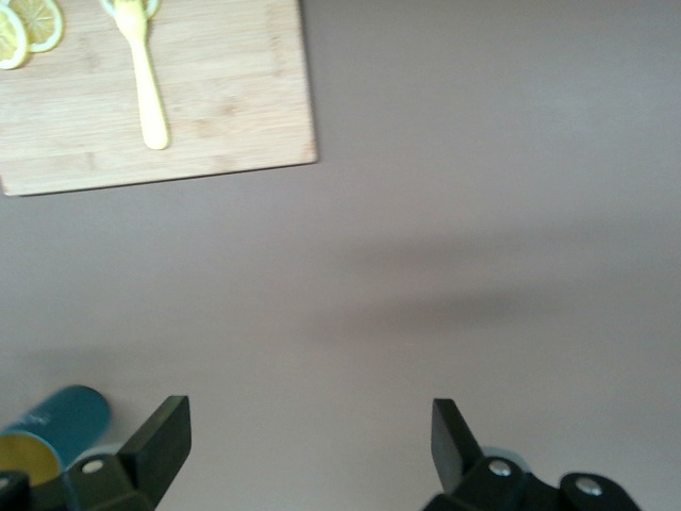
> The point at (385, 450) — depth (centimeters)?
Maybe 51.3 centimeters.
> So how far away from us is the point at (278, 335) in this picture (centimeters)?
About 48.4 centimeters.
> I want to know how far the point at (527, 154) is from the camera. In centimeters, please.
It's 45.1 centimeters away.
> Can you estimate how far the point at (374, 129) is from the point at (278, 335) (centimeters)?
They're about 25.8 centimeters apart.
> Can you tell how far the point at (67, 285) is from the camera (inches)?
Maybe 18.4 inches.
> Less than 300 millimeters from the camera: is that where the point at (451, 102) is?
Nope.
